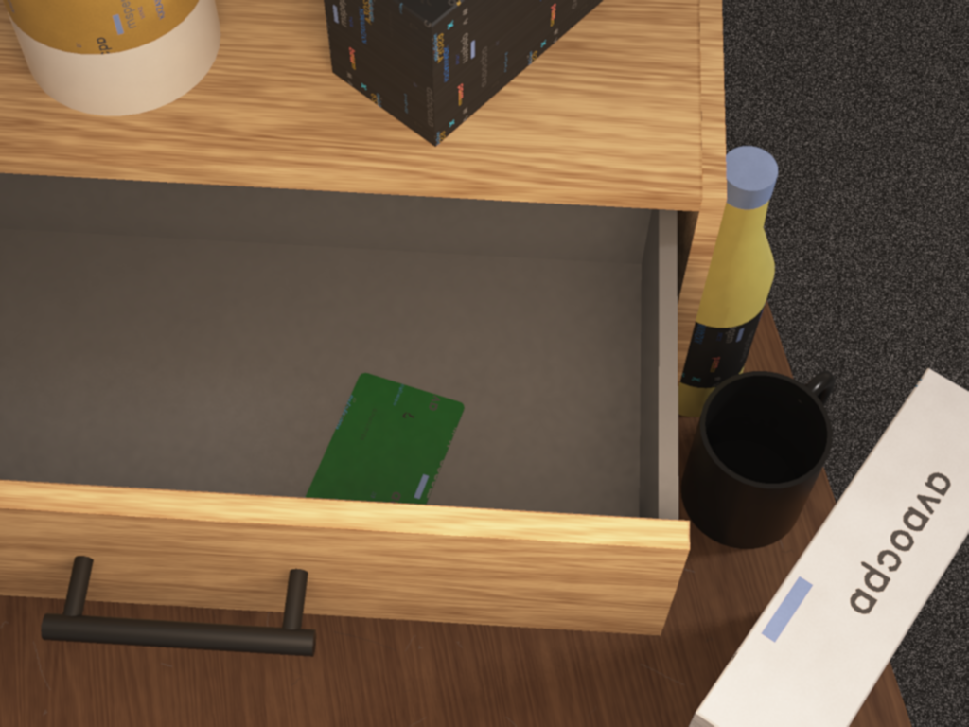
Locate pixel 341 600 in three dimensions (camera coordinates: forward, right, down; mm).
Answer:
(638, -62, 103)

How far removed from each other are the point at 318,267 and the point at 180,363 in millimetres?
85

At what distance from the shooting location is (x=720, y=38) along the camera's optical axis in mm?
676

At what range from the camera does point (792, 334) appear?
1781 mm

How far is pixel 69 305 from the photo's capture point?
732 millimetres

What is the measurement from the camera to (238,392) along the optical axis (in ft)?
2.326

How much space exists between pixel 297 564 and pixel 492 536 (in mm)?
89

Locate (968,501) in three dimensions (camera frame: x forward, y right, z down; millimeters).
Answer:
(623, 205, 58)

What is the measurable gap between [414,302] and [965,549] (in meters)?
1.100

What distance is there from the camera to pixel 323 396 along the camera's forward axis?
708 mm

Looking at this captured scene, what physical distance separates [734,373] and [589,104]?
327 millimetres

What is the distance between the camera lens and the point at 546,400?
708 mm

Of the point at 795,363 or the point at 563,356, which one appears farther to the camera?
the point at 795,363

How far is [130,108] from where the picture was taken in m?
0.648

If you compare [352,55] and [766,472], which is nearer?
[352,55]

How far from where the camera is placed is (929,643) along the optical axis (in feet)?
5.216

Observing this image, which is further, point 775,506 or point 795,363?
point 795,363
